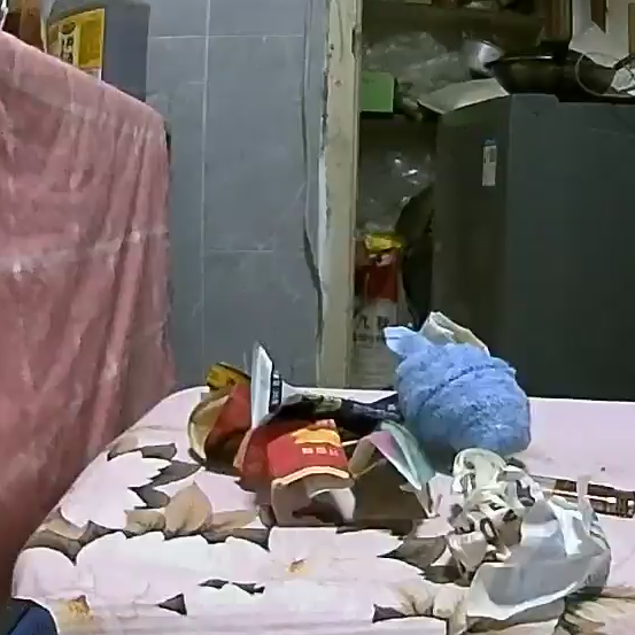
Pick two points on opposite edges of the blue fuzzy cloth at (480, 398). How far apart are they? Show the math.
True size: about 7.5 cm
Edges: (398, 396), (527, 400)
Size in pixels = sqrt((527 - 398)^2 + (400 - 396)^2) = 129 px
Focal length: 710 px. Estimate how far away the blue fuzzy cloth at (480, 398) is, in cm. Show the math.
Depth = focal length * true size / size in pixels = 710 * 7.5 / 129 = 41.3 cm
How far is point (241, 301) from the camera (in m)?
0.943
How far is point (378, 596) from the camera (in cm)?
26.8
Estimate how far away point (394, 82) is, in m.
1.939
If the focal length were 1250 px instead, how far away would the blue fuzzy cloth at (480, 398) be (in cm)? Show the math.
Depth = focal length * true size / size in pixels = 1250 * 7.5 / 129 = 72.7 cm
